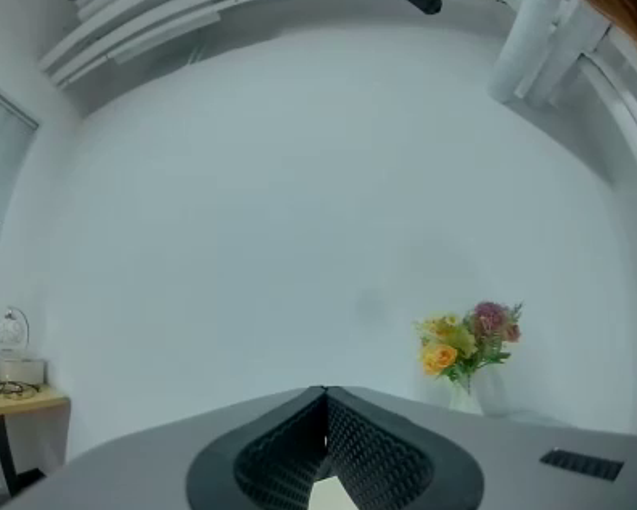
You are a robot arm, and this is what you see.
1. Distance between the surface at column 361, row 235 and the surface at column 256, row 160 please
They're about 509 millimeters apart.
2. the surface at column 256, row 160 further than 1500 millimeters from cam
No
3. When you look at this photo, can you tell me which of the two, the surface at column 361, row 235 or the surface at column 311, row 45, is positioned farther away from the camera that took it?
I'd go with the surface at column 311, row 45.
